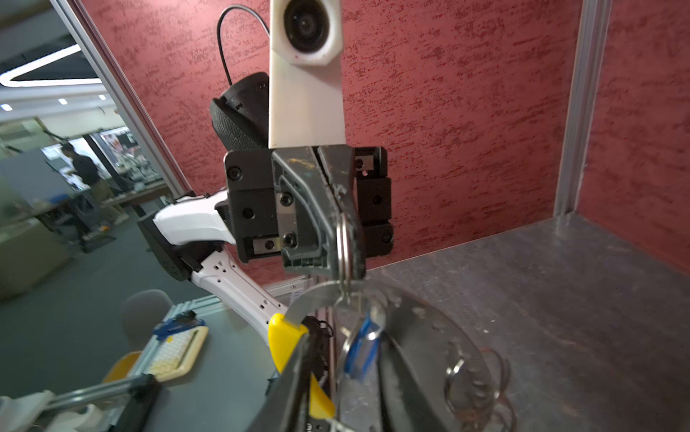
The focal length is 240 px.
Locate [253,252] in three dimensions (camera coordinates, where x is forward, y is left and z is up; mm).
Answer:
(157, 57, -26)

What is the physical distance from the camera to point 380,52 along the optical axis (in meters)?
0.536

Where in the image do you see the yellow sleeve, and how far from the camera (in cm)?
(283, 337), 9.4 cm

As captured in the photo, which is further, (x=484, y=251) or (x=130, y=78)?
(x=484, y=251)

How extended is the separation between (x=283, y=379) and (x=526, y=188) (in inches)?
33.51

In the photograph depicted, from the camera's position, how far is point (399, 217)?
2.368ft

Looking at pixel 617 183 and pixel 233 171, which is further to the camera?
pixel 617 183

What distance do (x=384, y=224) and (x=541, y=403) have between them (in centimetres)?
45.4

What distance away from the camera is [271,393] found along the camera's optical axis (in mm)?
66

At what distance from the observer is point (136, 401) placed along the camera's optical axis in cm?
56.3

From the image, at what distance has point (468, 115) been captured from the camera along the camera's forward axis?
23.84 inches

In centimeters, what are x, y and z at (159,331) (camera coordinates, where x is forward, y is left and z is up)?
(72.8, 54.6, -34.2)

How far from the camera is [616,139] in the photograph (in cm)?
55.1

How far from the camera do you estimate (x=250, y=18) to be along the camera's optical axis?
19.66 inches

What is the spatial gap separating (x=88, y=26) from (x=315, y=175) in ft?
2.312

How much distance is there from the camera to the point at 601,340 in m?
0.425

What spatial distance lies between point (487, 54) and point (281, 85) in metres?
0.615

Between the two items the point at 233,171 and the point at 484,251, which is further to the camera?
the point at 484,251
